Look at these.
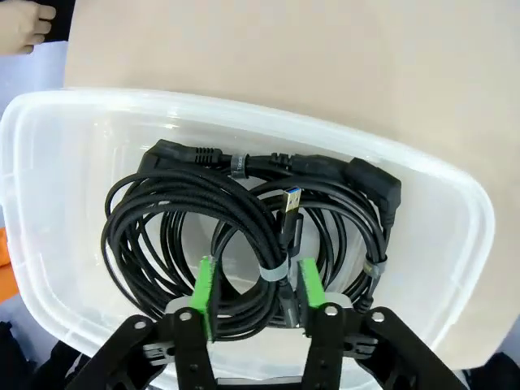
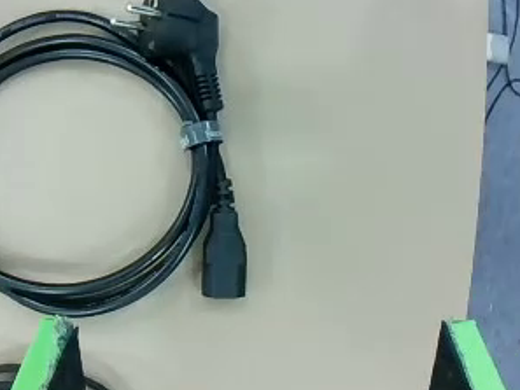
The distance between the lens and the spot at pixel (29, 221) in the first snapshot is 19.5 centimetres.
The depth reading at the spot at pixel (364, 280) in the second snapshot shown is 34.3 centimetres.
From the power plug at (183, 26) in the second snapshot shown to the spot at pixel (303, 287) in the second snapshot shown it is 15.0 centimetres.
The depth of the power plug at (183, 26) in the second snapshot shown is 30.1 centimetres.
